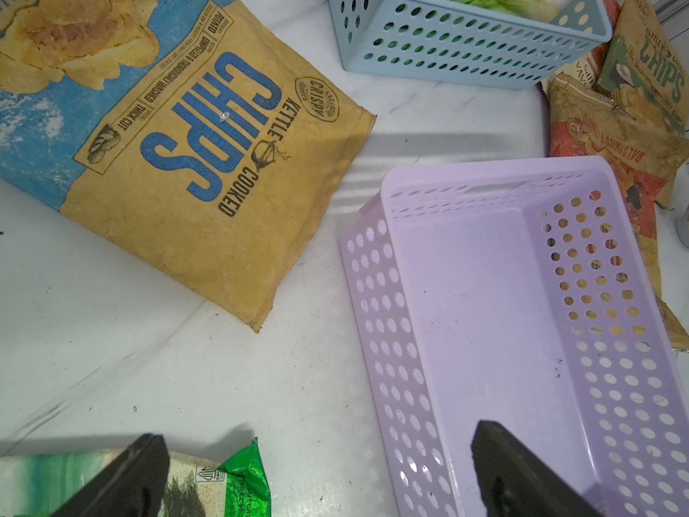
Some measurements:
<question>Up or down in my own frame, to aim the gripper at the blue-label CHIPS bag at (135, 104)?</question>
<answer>up</answer>
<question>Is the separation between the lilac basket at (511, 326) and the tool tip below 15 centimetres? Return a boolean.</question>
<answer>False</answer>
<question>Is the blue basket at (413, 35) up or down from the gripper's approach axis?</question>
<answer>up</answer>
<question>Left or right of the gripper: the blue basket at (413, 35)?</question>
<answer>right</answer>
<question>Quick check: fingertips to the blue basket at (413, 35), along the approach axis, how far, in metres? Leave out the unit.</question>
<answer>0.252</answer>
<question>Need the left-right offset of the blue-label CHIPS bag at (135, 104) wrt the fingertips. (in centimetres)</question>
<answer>left: 10.7</answer>
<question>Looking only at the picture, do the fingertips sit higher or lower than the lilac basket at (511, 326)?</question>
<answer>Lower</answer>
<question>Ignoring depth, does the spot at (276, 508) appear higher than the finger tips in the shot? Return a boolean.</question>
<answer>False</answer>
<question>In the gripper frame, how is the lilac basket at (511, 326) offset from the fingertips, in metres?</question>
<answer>right: 0.203, then down: 0.092, then forward: 0.180</answer>
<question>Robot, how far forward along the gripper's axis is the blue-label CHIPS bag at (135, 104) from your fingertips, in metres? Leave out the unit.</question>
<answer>0.160</answer>
